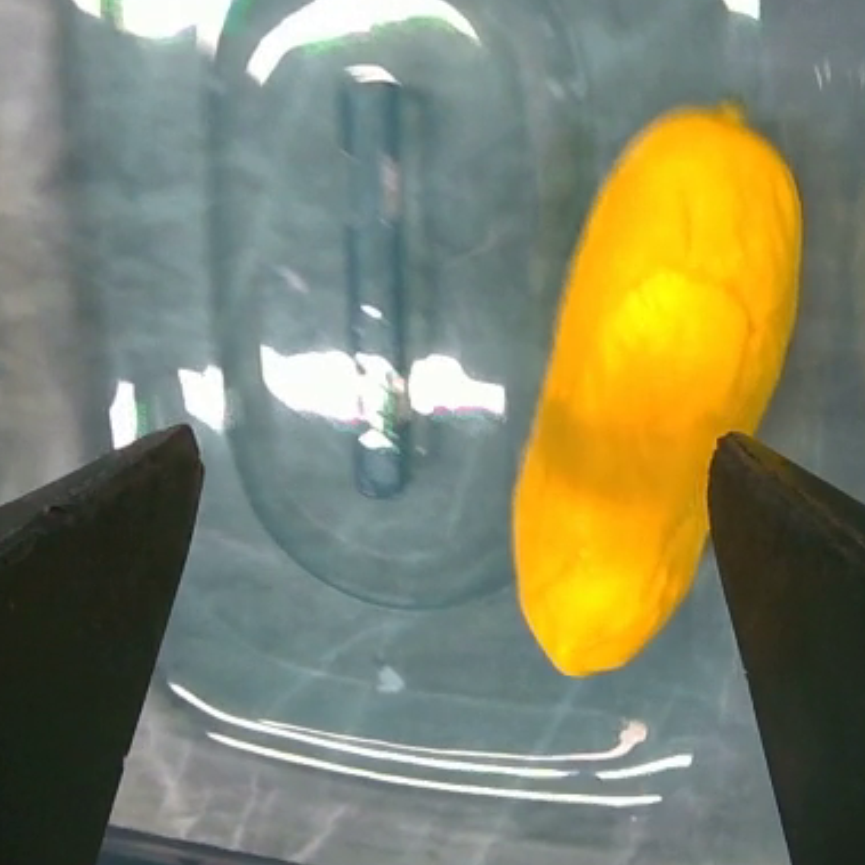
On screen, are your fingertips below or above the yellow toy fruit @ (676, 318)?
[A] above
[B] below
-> [B]
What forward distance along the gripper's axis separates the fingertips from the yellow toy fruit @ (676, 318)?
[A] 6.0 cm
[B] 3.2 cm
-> [B]
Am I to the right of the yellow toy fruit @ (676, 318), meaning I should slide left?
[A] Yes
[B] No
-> [B]
